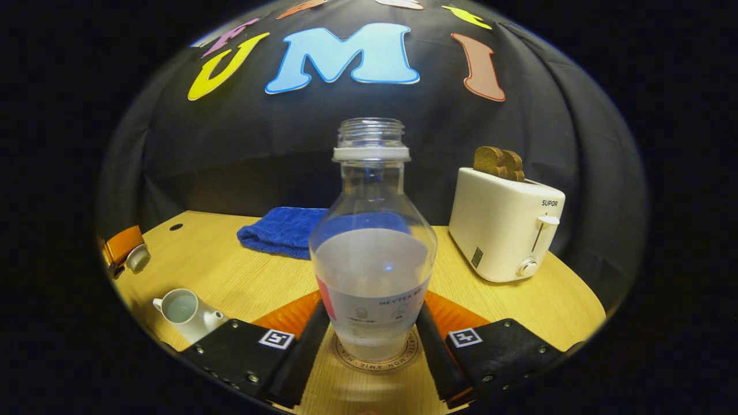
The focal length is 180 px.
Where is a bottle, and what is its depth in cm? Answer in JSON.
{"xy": [372, 237], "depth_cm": 7.5}
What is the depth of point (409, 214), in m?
0.08
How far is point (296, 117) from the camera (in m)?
0.35
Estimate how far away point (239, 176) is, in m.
0.42
